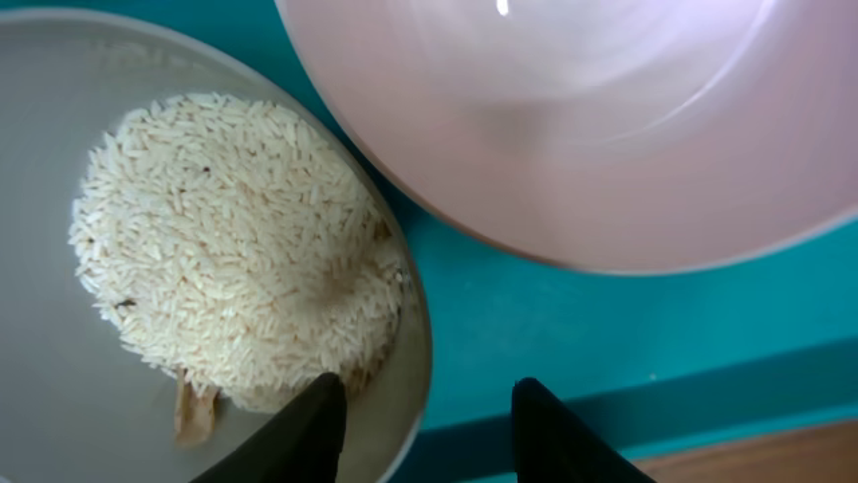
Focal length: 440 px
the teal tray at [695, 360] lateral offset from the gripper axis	right by 0.09 metres
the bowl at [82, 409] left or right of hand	left
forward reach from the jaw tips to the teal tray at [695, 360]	0.04 metres
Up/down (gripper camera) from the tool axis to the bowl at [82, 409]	down
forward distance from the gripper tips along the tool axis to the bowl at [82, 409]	0.02 metres
